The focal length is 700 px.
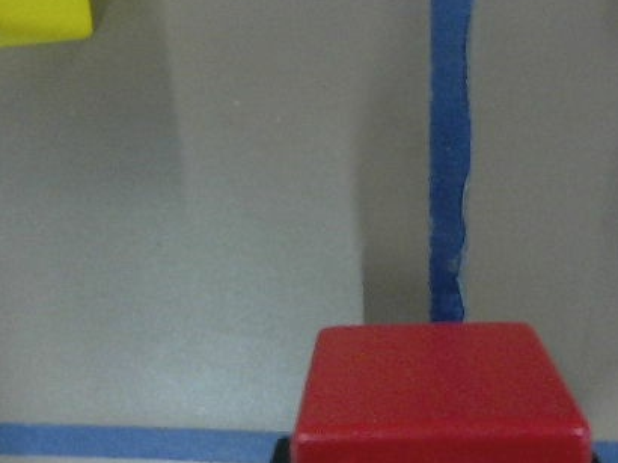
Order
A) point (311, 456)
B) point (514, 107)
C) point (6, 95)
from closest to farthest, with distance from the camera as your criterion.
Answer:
point (311, 456), point (514, 107), point (6, 95)

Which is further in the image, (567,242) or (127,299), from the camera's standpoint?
(127,299)

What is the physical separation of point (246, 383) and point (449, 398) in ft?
0.245

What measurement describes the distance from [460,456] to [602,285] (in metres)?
0.070

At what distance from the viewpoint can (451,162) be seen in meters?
0.167

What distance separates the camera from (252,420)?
0.636ft

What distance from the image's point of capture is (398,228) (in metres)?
0.173

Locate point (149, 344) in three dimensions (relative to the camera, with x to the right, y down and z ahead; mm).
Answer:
(-42, 30, 194)

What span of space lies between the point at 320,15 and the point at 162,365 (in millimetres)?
101

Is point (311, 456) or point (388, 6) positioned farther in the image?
point (388, 6)

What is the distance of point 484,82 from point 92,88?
0.096m

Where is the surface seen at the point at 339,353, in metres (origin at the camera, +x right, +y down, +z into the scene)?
(0.007, 0.027, 0.155)

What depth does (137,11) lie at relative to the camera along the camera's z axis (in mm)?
172

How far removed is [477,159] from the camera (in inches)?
6.53

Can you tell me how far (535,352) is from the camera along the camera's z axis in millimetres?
149

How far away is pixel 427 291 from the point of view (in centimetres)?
17.6

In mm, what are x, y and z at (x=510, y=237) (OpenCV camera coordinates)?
(49, 2, 169)

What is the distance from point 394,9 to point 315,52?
0.069ft

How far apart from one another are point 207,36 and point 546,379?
0.361 ft

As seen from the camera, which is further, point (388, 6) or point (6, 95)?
point (6, 95)

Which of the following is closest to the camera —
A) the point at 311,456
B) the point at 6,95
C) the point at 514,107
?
the point at 311,456

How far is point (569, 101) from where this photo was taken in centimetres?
15.9

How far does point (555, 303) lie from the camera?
17.0 centimetres
